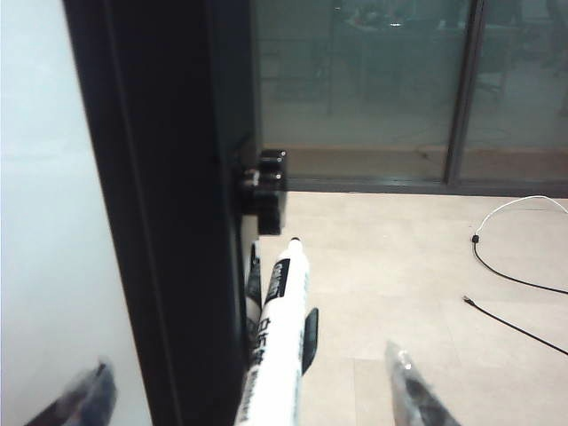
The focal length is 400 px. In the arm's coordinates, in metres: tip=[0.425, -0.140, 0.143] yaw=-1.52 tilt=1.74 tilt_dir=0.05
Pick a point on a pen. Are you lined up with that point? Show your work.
Pen: pixel (275, 341)
Going straight down, the gripper lands at: (252, 398)
Offset right in the image ≈ 0.004 m
Offset up in the image ≈ 0.021 m
Image right, in the arm's axes = (cos(yaw), sin(yaw)) = (cos(-1.52), sin(-1.52)) = (0.051, -0.999)
Image up, in the arm's axes = (-sin(yaw), cos(yaw)) = (0.999, 0.051)
Move = offset right × image right + offset up × image up = 0.004 × (0.051, -0.999) + 0.021 × (0.999, 0.051) = (0.021, -0.003) m
New position = tip + move = (0.425, -0.140) + (0.021, -0.003) = (0.446, -0.143) m
Distance to move = √(0.021² + (-0.003)²) = 0.021 m
Lined up (within 0.02 m)? 0.021 ≥ 0.02, so no
